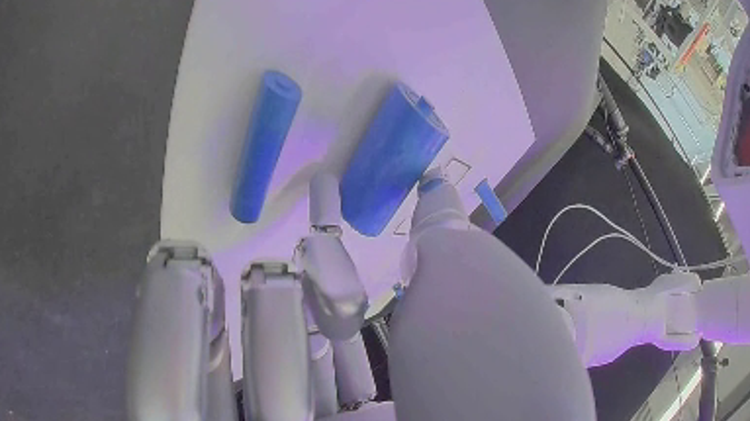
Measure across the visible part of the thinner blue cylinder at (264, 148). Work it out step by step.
Physical span ≈ 4.9 cm
Edge pixels: (246, 221), (284, 75)
Span in pixels = sqrt((284 - 246)^2 + (221 - 75)^2) = 151 px
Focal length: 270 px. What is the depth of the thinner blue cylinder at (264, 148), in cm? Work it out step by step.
Distance = focal length * physical span / span in pixels = 270 * 4.9 / 151 = 8.8 cm
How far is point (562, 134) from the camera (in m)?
0.42
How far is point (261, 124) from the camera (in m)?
0.08
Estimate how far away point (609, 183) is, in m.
0.56
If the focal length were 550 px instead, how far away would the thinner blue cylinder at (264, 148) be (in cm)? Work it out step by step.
Distance = focal length * physical span / span in pixels = 550 * 4.9 / 151 = 17.8 cm
